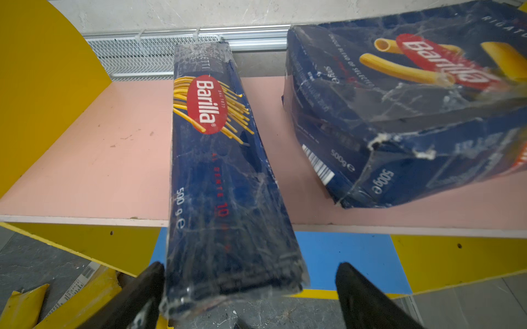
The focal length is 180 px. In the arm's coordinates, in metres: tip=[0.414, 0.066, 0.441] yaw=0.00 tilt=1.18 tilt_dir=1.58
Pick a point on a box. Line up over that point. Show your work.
Box: pixel (405, 101)
Going straight down, the gripper lands at: (250, 269)
Error right in the picture ≈ 0.091 m
Error up in the picture ≈ 0.071 m
Picture right, in the arm's axes = (cos(yaw), sin(yaw)) = (cos(0.00), sin(0.00)) = (1.000, 0.000)
Picture up, in the arm's axes = (-sin(yaw), cos(yaw)) = (0.000, 1.000)
Move = error right × picture right + error up × picture up = 0.091 × (1.000, 0.000) + 0.071 × (0.000, 1.000) = (0.091, 0.071) m
New position = tip + move = (0.414, 0.066) + (0.091, 0.071) = (0.505, 0.137) m
Distance to move = √(0.091² + 0.071²) = 0.115 m
Lined up to begin with (within 0.02 m)? 0.115 ≥ 0.02, so no
